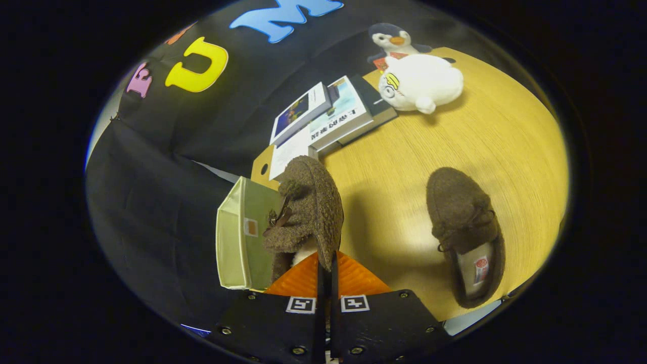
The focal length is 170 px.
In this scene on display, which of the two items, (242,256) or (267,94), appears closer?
(242,256)

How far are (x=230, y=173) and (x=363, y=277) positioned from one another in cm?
121.3

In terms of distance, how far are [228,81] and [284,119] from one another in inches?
15.35

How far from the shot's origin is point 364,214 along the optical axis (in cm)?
31.2

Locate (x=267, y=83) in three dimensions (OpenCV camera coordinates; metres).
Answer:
(-0.252, -0.503, 0.524)

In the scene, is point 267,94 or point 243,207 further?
point 267,94

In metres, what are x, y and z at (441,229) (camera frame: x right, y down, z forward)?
(0.146, 0.061, 0.173)

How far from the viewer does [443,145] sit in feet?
0.77

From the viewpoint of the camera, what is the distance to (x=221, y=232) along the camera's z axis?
383 millimetres

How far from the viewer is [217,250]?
336mm

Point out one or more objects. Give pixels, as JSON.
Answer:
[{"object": "held shoe", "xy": [306, 212]}, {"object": "table", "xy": [505, 141]}]

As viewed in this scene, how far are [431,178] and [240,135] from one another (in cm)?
89.4

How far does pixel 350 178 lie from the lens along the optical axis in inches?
14.31

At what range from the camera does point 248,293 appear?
6.5 centimetres

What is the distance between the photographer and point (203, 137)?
71.6 centimetres

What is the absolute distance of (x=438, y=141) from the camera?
0.798 ft

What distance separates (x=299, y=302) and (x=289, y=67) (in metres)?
0.74

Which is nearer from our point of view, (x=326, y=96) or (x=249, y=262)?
(x=249, y=262)
